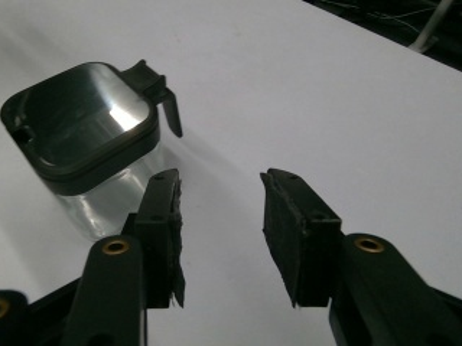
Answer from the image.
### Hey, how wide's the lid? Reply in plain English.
Best guess: 9.1 cm.

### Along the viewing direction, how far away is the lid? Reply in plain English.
It's 17.0 cm away.

